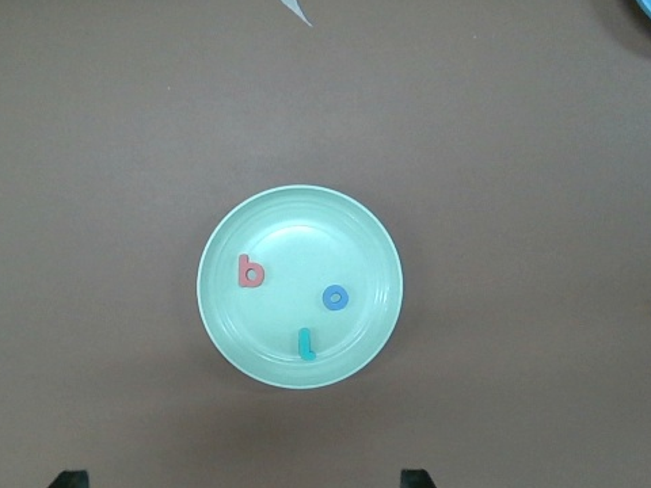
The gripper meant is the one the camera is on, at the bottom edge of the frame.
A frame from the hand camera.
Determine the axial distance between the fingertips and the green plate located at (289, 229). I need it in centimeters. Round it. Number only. 36
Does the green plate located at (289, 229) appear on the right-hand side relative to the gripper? yes
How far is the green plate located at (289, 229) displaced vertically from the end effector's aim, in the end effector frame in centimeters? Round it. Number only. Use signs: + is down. -8
